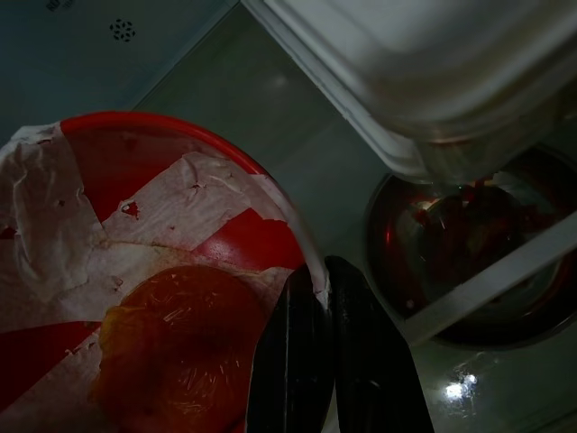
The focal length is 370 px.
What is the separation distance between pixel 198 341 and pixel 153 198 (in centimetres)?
5.5

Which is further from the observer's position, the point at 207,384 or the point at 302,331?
the point at 207,384

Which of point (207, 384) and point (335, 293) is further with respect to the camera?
point (207, 384)

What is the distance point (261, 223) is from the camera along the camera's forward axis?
0.13 meters

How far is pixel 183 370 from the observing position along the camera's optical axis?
12.9 cm

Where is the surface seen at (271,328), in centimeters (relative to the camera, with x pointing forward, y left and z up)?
(7.7, 0.4, -2.5)

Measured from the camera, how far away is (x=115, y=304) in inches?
5.66

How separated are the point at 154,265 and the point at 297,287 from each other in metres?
0.08

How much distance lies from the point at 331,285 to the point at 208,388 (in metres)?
0.07

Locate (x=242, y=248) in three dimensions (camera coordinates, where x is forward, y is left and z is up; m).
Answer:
(0.136, 0.017, -0.014)

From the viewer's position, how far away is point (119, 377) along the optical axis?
13.5cm

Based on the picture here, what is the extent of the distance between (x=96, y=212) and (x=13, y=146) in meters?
0.04

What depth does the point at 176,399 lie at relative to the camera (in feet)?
0.42

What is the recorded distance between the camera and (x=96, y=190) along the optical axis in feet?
0.44

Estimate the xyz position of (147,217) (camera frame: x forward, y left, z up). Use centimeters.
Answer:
(13.8, 5.4, -0.3)

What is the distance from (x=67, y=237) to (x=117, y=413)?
0.231 ft

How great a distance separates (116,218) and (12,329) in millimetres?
61

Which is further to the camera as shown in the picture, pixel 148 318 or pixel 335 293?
pixel 148 318

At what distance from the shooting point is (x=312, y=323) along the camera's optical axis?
77mm

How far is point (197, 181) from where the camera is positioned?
12.7cm

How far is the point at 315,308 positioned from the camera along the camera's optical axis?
3.21 inches
